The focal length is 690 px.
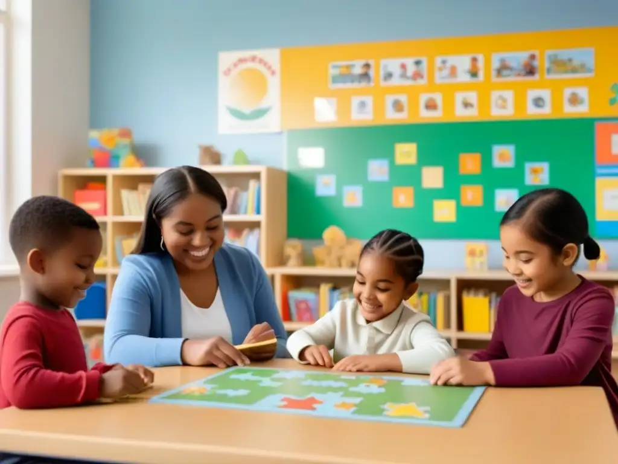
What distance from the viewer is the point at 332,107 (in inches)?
175

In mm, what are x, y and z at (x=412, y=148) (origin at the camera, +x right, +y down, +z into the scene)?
(646, -518, 4309)

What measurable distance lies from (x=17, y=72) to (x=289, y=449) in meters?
4.10

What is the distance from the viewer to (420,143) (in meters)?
4.30

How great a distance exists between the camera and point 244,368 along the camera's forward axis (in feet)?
5.12

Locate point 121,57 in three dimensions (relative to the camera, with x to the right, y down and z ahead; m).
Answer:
(-1.32, -1.23, 4.88)

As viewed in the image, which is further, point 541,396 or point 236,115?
point 236,115

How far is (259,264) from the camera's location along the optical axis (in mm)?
2133

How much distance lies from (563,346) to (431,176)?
287cm

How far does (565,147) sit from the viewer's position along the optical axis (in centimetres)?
409

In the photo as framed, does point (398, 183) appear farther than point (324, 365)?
Yes

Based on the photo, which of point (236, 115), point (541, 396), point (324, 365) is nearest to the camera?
point (541, 396)

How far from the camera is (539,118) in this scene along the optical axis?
414 centimetres

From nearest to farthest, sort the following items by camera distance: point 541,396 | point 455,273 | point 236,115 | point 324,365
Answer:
point 541,396 < point 324,365 < point 455,273 < point 236,115

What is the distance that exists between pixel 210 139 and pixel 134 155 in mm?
521

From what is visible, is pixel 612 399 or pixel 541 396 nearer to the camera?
pixel 541 396

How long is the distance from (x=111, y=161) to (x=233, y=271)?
9.37 feet

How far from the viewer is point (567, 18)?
4109mm

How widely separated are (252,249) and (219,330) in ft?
7.71

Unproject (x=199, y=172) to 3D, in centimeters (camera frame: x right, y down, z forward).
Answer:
(-31, -17, 192)

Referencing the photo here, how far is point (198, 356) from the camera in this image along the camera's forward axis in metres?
1.58

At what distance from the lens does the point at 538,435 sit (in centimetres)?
103

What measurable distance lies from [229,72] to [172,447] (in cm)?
391
